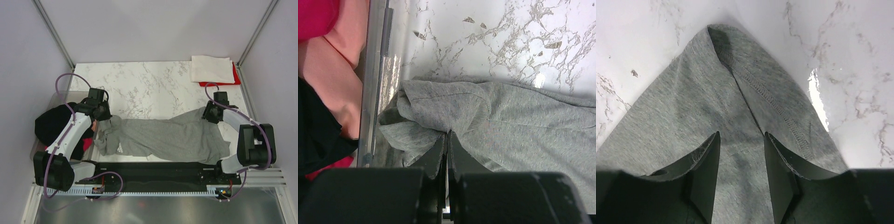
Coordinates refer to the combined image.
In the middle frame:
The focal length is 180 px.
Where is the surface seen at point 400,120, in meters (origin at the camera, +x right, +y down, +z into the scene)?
(-0.050, 0.008, 0.189)

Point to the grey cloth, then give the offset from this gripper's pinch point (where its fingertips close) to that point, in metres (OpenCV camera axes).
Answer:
(437, 112), offset (-0.009, -0.019, 0.021)

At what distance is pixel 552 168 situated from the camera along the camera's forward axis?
29.7cm

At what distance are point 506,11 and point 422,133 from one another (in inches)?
7.30

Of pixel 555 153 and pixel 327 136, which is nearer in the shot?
pixel 327 136

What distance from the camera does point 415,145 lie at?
18.2cm

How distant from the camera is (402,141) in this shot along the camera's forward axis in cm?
18.0

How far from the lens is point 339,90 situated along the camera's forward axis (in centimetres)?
17.4

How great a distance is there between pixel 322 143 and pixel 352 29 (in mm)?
112

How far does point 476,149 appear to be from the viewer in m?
0.27

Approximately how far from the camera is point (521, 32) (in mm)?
241

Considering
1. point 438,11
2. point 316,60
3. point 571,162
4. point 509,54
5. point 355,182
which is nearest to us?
point 355,182

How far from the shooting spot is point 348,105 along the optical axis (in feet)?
0.60

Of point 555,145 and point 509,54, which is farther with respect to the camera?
point 555,145

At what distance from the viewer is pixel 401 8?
0.21 m

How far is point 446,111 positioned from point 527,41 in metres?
0.16

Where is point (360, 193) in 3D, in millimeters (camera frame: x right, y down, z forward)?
(-15, 14, 31)

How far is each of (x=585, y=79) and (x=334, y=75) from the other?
0.34 metres
